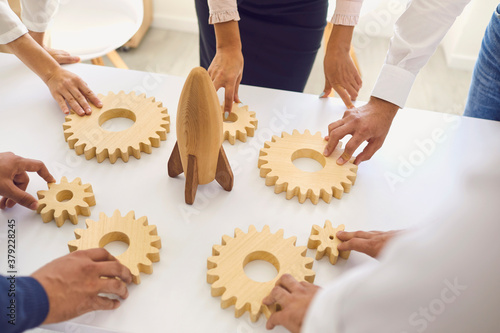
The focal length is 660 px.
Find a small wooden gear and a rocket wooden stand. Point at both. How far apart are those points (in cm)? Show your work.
Small wooden gear: at (247, 253), depth ≈ 103.5 cm
Rocket wooden stand: at (199, 137), depth ≈ 106.4 cm
Gap across the image ≈ 19.8 cm
Depth gap = 106.4 − 103.5 = 2.9 cm
Distance = √(gap across the image² + depth gap²) = √(19.8² + 2.9²) = 20.0 cm
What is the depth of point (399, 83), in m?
1.227
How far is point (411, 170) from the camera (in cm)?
121.1
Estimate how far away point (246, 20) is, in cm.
153.3
